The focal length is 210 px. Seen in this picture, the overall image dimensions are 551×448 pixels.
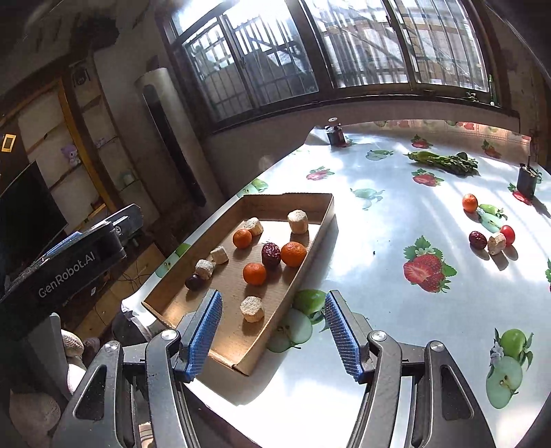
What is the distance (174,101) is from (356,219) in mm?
1990

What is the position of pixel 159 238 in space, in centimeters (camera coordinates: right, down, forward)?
(-93.9, 0.5, 159.2)

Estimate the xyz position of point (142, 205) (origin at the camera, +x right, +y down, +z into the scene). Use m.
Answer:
(-1.253, -0.310, 1.747)

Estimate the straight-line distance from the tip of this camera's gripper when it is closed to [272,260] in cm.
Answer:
15.9

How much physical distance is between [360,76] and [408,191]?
125.8cm

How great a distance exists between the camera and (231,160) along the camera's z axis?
1945mm

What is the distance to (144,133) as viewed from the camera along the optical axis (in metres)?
1.535

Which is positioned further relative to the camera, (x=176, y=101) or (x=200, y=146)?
(x=200, y=146)

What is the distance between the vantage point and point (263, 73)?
136.1 cm

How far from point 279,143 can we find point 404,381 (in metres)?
1.685

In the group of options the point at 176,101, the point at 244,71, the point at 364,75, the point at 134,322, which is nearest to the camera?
the point at 134,322

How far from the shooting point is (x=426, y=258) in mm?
223

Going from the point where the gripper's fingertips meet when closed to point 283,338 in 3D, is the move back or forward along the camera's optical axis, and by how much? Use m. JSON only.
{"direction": "forward", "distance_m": 0.085}

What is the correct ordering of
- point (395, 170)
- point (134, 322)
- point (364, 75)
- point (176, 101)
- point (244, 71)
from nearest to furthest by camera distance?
point (134, 322) < point (395, 170) < point (364, 75) < point (244, 71) < point (176, 101)

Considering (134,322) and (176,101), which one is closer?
(134,322)

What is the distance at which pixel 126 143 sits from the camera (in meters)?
1.460

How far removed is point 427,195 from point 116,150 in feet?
7.100

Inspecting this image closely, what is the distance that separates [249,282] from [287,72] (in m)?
1.680

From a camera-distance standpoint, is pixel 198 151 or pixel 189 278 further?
pixel 198 151

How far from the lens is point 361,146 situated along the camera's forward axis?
60.0 cm

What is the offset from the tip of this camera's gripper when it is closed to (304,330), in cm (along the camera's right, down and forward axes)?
(3.4, 6.5, 8.6)

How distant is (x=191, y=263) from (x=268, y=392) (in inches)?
10.12

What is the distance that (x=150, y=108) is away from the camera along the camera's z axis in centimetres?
140.6

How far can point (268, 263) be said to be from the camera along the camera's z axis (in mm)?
290

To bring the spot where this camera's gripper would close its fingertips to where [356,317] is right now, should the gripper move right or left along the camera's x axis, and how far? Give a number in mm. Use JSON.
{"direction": "right", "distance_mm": 38}

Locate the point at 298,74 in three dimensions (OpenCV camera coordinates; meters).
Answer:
(0.200, -1.246, 1.251)

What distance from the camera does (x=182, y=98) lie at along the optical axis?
5.377 ft
